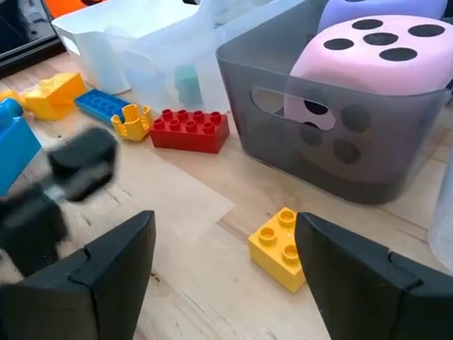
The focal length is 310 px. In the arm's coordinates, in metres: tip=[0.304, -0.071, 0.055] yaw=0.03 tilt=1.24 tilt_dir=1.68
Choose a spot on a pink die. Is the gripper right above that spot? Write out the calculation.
Pink die: at (376, 70)
Spot straight below the gripper: (249, 317)
Error right in the image ~ 0.083 m
Error up in the image ~ 0.080 m
Image right, in the arm's axes = (cos(yaw), sin(yaw)) = (cos(0.03), sin(0.03)) = (1.000, 0.030)
Image up, in the arm's axes = (-sin(yaw), cos(yaw)) = (-0.030, 1.000)
Move = error right * image right + error up * image up = 0.083 * (1.000, 0.030) + 0.080 * (-0.030, 1.000) = (0.081, 0.082) m
New position = tip + move = (0.304, -0.071) + (0.081, 0.082) = (0.385, 0.011) m
Distance to move = sqrt(0.081**2 + 0.082**2) = 0.115 m
Lined up (within 0.02 m)? 0.115 >= 0.02, so no
